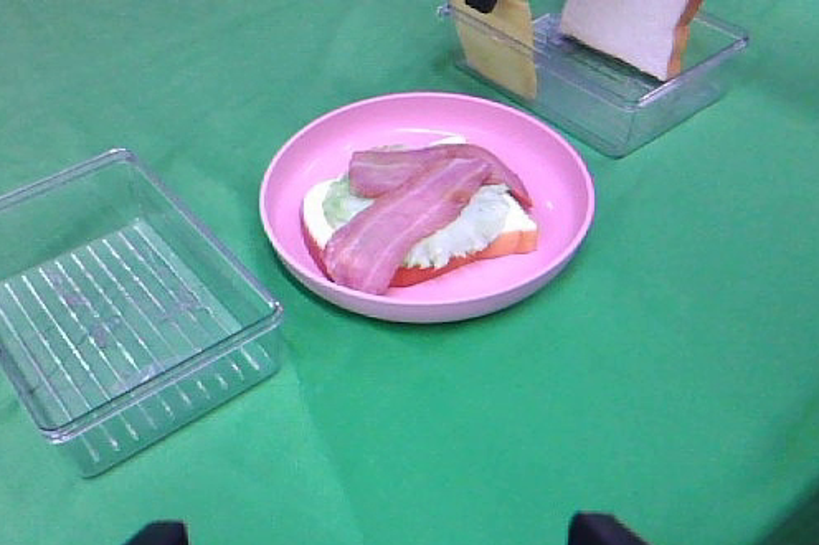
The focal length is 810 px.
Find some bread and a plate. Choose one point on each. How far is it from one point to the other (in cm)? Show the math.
Bread: at (638, 32), depth ≈ 63.0 cm
Plate: at (407, 119), depth ≈ 58.5 cm
Difference in the image plane ≈ 19.5 cm
Depth difference = 63.0 - 58.5 = 4.5 cm
Distance = sqrt(difference in the image plane^2 + depth difference^2) = sqrt(19.5^2 + 4.5^2) = 20.0 cm
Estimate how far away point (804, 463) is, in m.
0.41
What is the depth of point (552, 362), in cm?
46.1
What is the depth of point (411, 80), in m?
0.66
